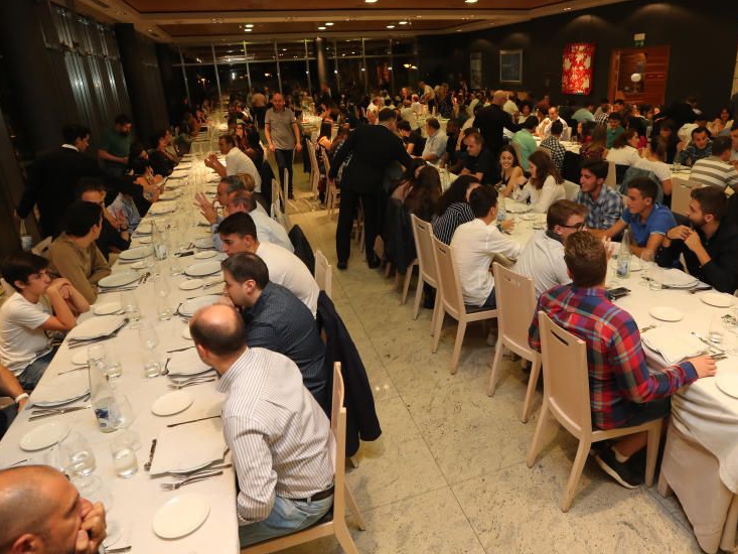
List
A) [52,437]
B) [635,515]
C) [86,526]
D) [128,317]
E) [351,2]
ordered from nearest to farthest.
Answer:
1. [86,526]
2. [52,437]
3. [635,515]
4. [128,317]
5. [351,2]

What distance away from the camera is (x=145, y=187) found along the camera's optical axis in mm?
6405

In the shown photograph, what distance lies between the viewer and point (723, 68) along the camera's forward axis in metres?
8.95

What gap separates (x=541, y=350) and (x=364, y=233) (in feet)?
11.6

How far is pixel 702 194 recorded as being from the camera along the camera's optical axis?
293cm

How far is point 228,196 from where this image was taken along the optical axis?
14.1ft

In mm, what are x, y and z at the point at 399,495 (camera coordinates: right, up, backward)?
(164, -1115, -2702)

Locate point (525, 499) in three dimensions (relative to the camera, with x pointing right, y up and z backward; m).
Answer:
(0.79, -1.11, -2.57)

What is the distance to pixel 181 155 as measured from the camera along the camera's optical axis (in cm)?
1058

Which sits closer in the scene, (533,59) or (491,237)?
(491,237)

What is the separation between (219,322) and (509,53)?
16.5 metres

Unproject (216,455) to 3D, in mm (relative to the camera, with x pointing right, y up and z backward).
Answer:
(-503, -599, -1830)

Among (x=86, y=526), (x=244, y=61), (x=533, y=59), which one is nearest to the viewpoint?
(x=86, y=526)

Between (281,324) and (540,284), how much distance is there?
160 cm

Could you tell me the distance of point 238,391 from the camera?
172 centimetres

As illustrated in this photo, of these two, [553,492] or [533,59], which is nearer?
[553,492]

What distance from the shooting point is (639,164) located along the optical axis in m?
5.12

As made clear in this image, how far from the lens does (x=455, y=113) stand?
1157 cm

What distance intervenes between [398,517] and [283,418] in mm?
1171

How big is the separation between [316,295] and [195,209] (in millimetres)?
3076

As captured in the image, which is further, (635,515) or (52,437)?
(635,515)

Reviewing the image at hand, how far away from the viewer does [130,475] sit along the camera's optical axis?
1788mm

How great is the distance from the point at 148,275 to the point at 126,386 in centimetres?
149
